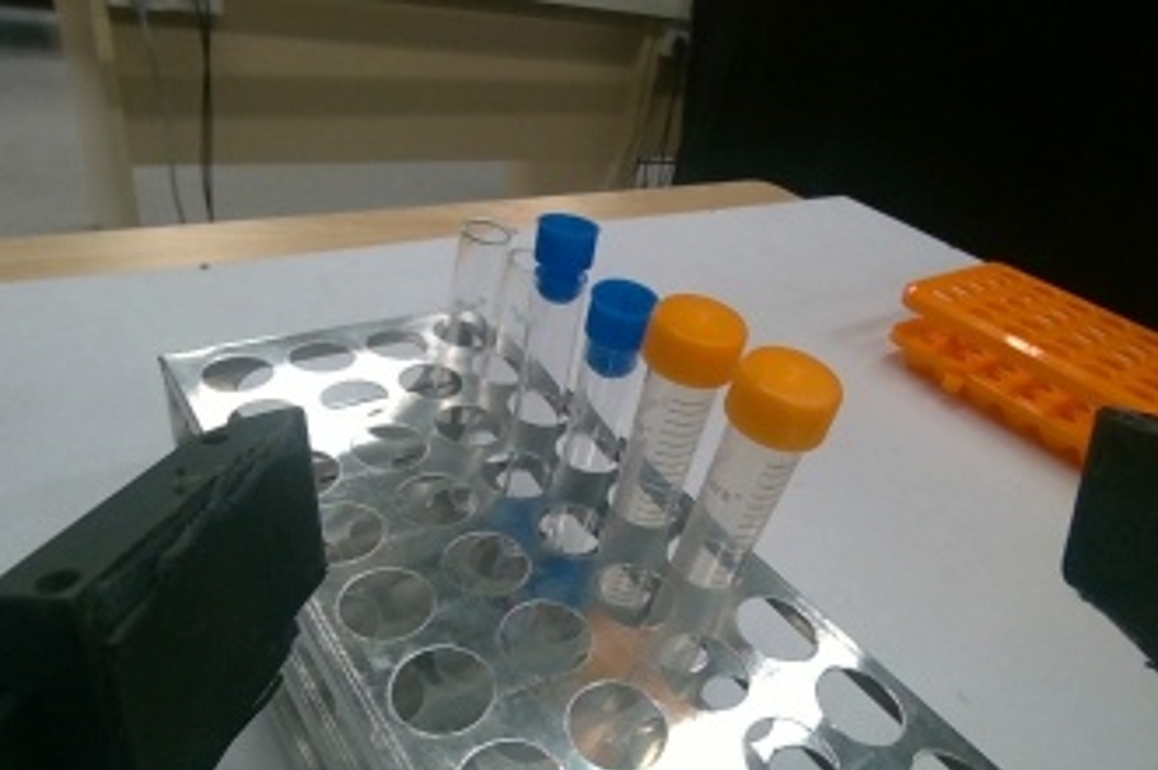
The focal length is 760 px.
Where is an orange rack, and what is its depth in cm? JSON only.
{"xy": [1016, 344], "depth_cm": 40.5}
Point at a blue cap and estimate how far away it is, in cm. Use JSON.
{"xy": [620, 313], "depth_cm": 17.0}
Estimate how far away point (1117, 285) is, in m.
1.10
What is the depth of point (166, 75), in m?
1.32
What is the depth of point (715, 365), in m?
0.16
